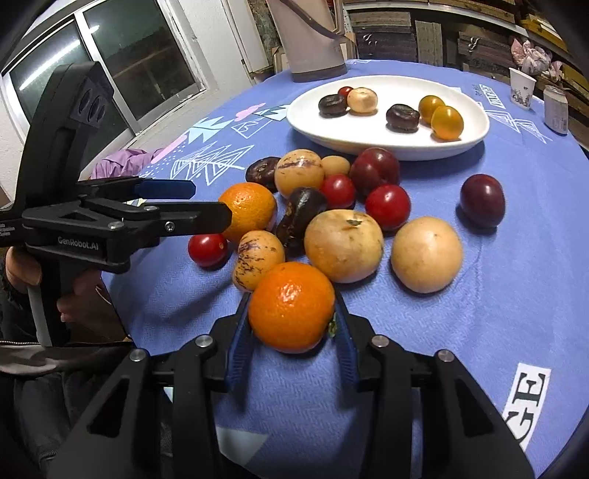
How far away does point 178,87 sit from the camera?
3.617 ft

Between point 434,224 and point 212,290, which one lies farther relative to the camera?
point 212,290

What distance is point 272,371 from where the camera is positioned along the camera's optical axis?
4.40 inches

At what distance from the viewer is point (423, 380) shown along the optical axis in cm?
6.0

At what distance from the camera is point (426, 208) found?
152 millimetres

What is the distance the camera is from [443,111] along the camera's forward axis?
16.4cm

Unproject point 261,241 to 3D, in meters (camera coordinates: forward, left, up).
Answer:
(0.132, 0.017, 0.001)

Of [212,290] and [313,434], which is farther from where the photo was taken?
[212,290]

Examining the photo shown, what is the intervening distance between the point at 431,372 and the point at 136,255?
0.280 metres

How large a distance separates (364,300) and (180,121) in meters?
1.462

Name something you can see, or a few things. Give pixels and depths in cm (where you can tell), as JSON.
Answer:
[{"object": "tangerine", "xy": [292, 306], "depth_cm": 9.2}, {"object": "blue cloth", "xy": [479, 332]}]

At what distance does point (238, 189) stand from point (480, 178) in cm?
17.5

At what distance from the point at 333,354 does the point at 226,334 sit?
61mm

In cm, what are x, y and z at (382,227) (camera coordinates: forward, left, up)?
(14.2, -6.1, 1.0)

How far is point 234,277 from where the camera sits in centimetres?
13.5

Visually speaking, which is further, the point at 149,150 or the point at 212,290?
the point at 149,150

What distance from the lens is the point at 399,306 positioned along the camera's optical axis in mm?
117

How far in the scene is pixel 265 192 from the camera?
15.7 cm
